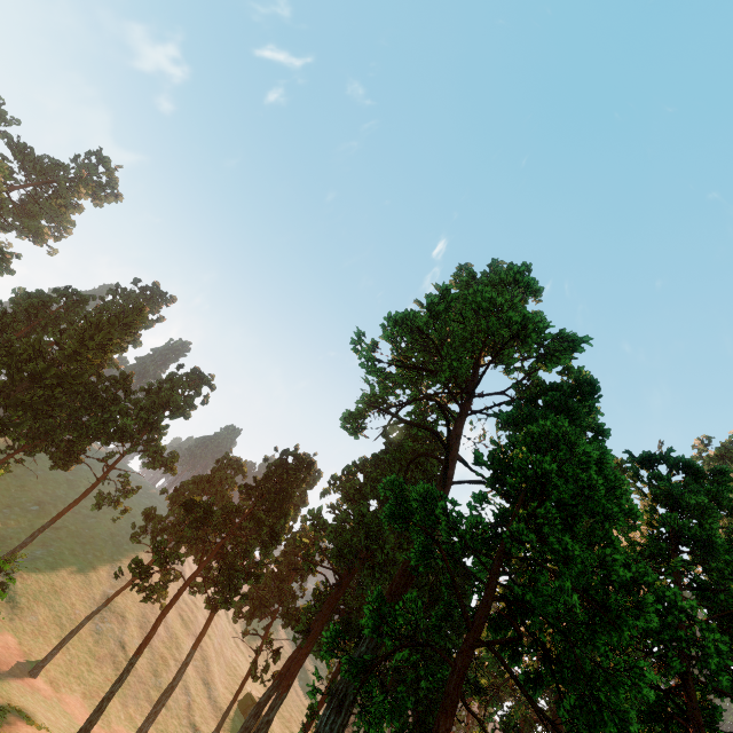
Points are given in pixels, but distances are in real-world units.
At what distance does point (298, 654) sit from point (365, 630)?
733 inches

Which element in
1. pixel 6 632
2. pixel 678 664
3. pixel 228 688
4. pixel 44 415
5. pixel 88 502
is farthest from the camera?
pixel 88 502

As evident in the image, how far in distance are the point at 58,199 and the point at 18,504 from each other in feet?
170

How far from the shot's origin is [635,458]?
23.2 m

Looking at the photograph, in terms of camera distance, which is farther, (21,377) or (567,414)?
(21,377)

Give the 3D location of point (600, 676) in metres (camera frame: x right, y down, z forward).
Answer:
(7.99, 10.57, 12.51)

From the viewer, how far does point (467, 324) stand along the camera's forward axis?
92.5 feet

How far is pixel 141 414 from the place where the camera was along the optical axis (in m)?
42.0

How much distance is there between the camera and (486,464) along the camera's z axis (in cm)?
2280

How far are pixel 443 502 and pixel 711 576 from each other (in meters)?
14.6

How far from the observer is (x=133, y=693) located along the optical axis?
38.7 meters

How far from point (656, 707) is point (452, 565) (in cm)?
938

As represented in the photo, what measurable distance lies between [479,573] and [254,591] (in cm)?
2905

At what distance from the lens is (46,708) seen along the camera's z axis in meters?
27.2

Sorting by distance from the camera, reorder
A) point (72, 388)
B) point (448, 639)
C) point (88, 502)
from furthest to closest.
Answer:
point (88, 502) → point (72, 388) → point (448, 639)

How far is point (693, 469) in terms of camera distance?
69.7ft

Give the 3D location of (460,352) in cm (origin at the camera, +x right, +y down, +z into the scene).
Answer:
(661, -100, 2562)

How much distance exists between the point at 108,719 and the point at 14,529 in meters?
33.8

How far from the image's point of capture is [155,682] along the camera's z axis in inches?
1668

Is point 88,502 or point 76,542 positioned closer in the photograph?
point 76,542

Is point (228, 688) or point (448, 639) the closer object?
point (448, 639)

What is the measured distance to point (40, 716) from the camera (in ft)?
82.4

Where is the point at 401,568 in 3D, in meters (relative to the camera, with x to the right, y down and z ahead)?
(1.99, 11.52, 20.89)
